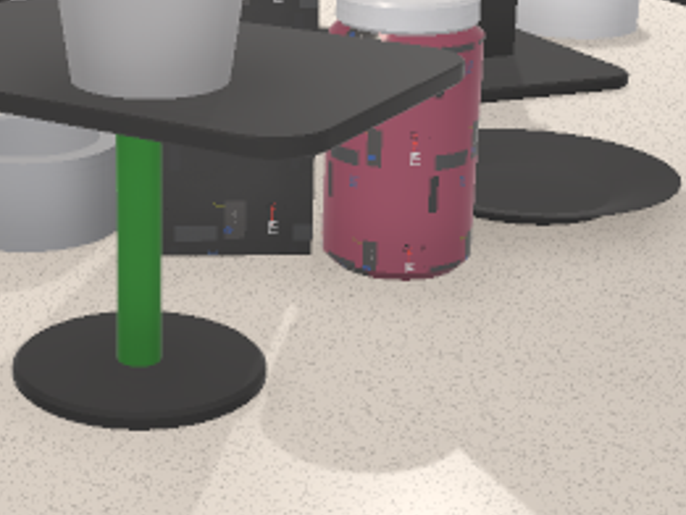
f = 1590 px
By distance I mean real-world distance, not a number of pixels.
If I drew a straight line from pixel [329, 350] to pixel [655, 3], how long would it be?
Roughly 0.841 m.
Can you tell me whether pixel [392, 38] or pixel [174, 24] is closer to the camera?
Pixel [174, 24].
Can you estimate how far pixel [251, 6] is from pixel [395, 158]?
Roughly 0.102 m.
